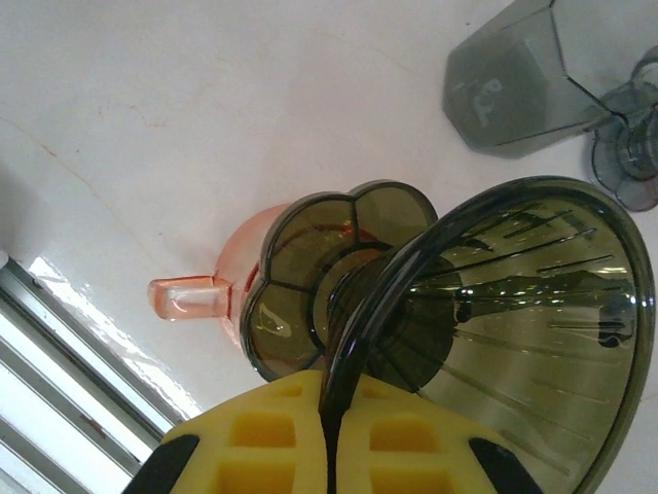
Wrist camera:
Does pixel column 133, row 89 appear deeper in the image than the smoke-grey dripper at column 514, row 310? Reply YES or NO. YES
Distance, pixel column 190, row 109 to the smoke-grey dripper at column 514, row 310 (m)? Going straight from pixel column 190, row 109 to the smoke-grey dripper at column 514, row 310 covers 0.206 meters.
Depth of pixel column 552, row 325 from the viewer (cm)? The distance from the camera to pixel column 552, row 325 is 13.2 centimeters.
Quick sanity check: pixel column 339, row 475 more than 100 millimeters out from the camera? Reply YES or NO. NO
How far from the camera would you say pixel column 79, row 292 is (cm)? From the viewpoint of this photo, pixel column 79, row 292 is 22.8 centimeters away.
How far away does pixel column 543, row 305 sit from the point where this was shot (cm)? The z-distance from the camera to pixel column 543, row 305 is 13.2 centimeters.
